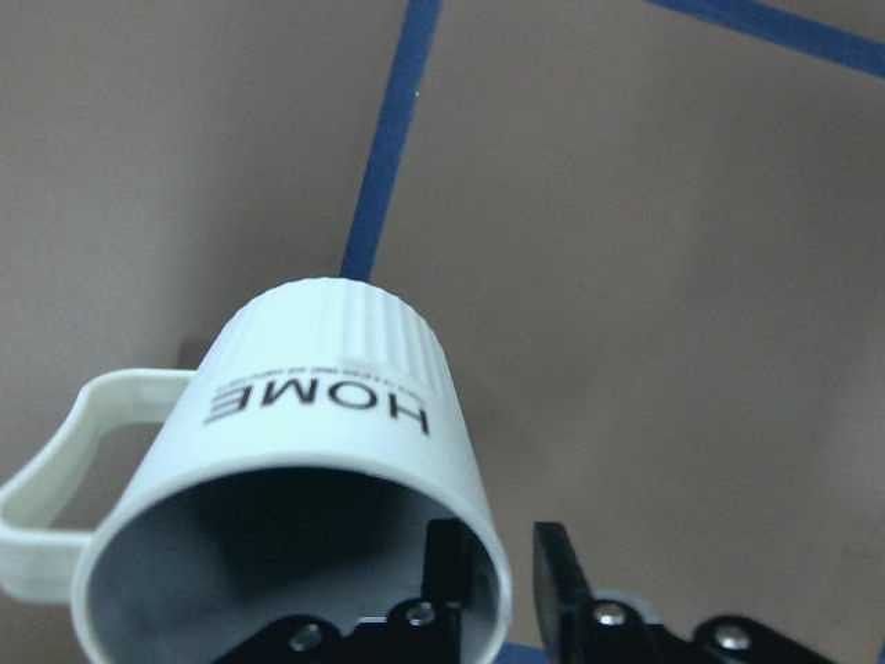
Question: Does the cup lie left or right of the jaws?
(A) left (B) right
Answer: A

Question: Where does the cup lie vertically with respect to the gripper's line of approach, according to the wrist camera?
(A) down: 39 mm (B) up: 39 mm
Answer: B

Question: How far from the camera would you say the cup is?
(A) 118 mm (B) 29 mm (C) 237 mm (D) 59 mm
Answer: A

